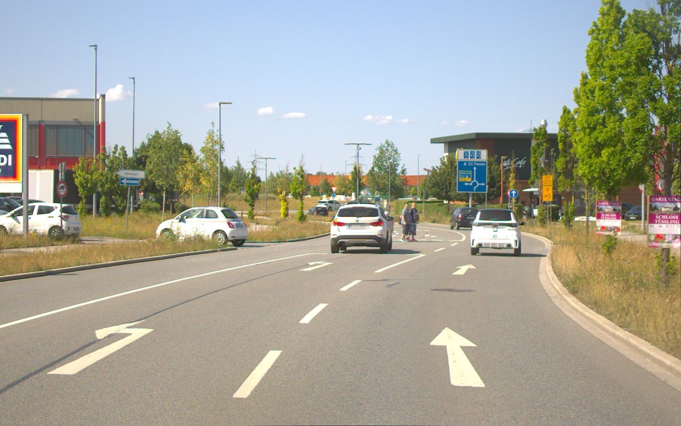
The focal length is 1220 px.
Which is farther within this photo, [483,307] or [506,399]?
[483,307]

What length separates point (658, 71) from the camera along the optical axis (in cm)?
1952

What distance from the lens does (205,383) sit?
1016cm

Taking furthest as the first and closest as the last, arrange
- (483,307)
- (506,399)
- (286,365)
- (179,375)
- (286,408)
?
(483,307) → (286,365) → (179,375) → (506,399) → (286,408)

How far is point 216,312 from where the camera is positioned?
53.8 feet

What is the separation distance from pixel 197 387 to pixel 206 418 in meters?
1.31

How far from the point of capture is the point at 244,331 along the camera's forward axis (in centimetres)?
1405

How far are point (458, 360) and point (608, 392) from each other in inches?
82.4

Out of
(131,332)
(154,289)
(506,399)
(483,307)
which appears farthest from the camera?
(154,289)

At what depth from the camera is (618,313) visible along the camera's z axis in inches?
646

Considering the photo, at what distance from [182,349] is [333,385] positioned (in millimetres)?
2769

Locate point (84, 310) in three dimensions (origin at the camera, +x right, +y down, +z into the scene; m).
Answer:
(-3.52, 1.40, 16.88)

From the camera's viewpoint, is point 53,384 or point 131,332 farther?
point 131,332

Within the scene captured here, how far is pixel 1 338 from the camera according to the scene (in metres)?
13.4

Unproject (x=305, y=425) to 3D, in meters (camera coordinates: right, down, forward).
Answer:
(-0.22, 1.46, 8.26)

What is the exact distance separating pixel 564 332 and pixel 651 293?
2.77 metres

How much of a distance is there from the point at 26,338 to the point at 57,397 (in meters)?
4.20

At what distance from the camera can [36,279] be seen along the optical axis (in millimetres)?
24578

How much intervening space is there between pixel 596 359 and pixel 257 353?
11.3ft

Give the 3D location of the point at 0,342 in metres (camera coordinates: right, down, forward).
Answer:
(-3.62, 1.42, 13.01)

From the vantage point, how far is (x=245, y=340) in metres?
13.2

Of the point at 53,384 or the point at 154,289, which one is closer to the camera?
the point at 53,384

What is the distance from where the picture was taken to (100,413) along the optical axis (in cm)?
862
